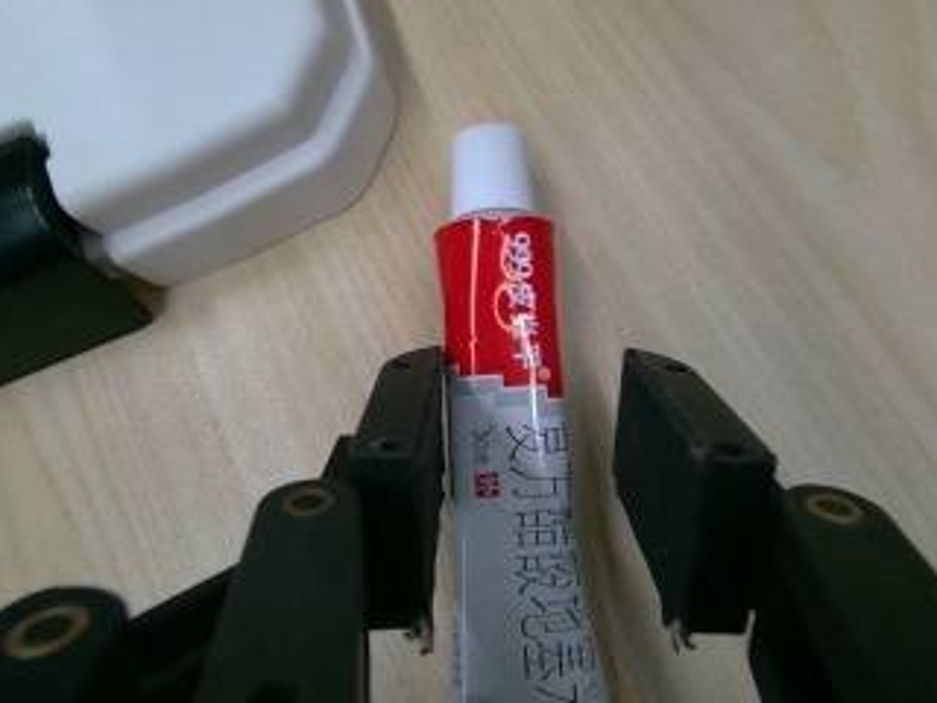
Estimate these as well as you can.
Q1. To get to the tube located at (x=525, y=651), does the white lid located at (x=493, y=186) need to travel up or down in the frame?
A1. down

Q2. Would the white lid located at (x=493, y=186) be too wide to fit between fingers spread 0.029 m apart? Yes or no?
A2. no

